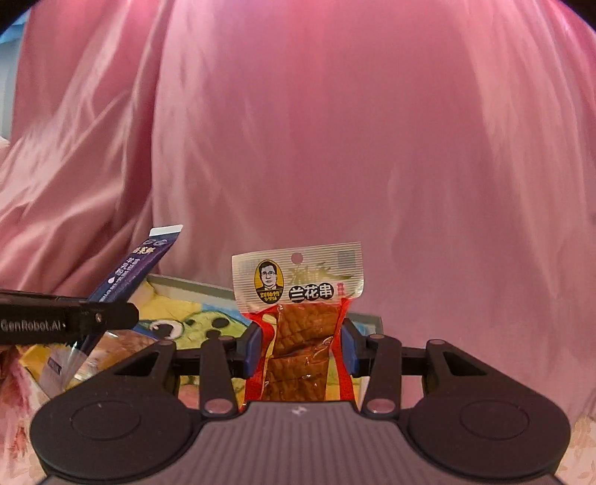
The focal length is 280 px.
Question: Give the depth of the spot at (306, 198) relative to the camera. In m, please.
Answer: Approximately 0.333 metres.

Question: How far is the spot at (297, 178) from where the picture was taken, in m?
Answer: Approximately 0.322 metres.

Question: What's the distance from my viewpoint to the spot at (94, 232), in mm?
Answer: Approximately 322 millimetres.

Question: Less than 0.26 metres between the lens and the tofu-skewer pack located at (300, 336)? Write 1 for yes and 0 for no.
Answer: 1

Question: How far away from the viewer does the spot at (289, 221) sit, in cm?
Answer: Approximately 34.3 centimetres.

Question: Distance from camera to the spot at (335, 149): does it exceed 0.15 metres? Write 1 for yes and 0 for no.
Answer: 1

